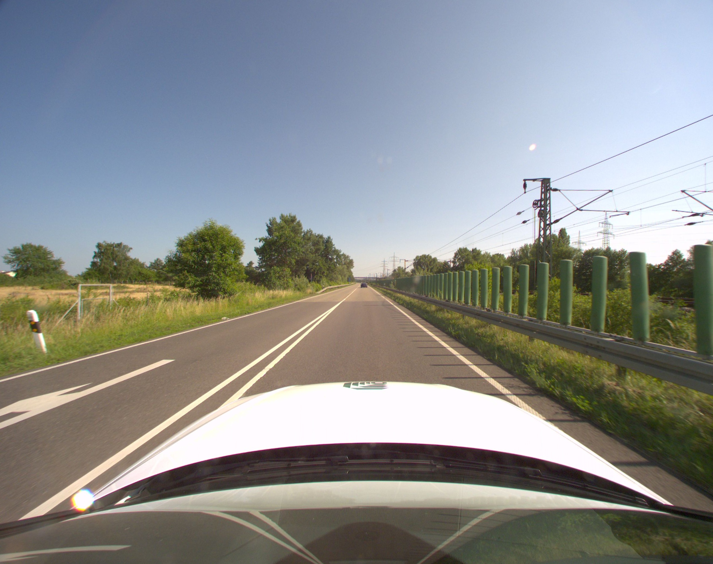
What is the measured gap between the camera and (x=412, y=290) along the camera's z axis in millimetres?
20282

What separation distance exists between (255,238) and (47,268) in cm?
7227

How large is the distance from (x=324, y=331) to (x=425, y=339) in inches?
123

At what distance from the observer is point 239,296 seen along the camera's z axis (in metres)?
17.6

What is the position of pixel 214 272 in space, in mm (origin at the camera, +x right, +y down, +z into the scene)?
(-9272, -481, 16850)

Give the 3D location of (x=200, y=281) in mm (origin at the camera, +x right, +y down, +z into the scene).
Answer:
(-9970, 95, 16532)

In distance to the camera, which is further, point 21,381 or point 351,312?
point 351,312

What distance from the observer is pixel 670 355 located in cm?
332

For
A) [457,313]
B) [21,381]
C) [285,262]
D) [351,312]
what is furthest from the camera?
[285,262]

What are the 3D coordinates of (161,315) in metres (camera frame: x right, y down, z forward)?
(-8.21, 1.41, 10.97)

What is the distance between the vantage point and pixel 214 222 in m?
17.0

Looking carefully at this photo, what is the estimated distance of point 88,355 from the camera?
6020mm

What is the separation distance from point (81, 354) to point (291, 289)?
28335 millimetres

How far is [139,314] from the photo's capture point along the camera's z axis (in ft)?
33.3

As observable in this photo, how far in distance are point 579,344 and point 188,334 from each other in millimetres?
9601

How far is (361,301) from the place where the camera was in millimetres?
20712

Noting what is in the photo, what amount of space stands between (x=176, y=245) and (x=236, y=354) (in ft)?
49.2

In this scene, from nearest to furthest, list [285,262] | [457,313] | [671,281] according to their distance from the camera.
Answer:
[457,313]
[285,262]
[671,281]

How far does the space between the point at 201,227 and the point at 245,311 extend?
7.40 metres

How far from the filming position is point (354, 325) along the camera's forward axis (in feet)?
30.5

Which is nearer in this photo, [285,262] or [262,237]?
[285,262]

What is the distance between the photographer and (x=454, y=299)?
35.7 feet

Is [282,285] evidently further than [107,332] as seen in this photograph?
Yes
